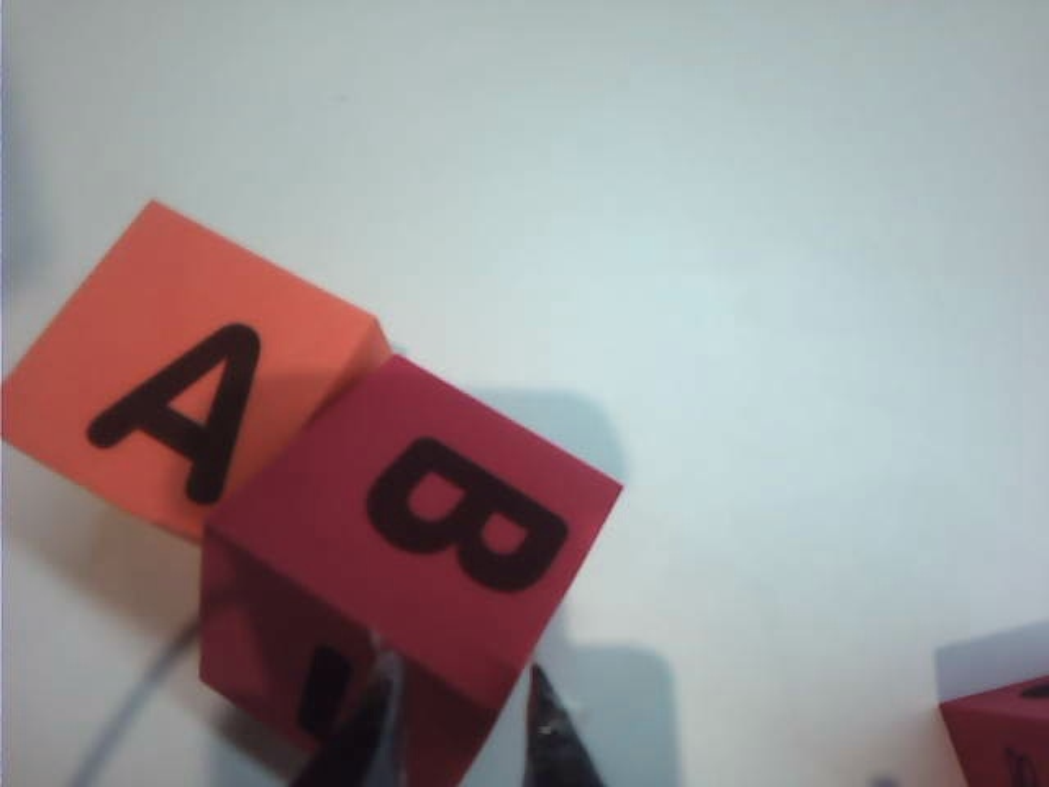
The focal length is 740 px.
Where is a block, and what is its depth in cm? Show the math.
Pixel: (190, 356)
Endpoints: (97, 492), (276, 268)
Apparent size = √((276 − 97)² + (492 − 268)²) = 287 px
Real size ≈ 4.8 cm
Depth = focal length × real size ÷ apparent size = 740 × 4.8 ÷ 287 = 12.4 cm
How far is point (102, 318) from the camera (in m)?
0.133
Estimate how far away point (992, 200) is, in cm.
20.2
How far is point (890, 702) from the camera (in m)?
0.163
